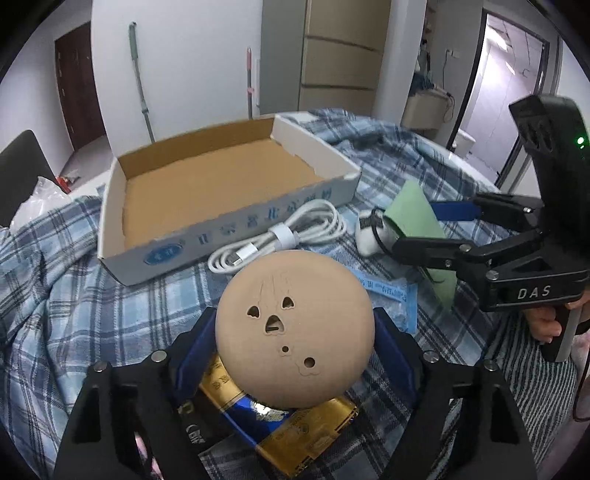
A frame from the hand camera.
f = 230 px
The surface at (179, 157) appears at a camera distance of twenty-six centimetres.
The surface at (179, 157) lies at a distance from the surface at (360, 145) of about twenty-eight centimetres.
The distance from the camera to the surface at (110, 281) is fifteen centimetres.
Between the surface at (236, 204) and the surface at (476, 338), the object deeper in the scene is the surface at (236, 204).
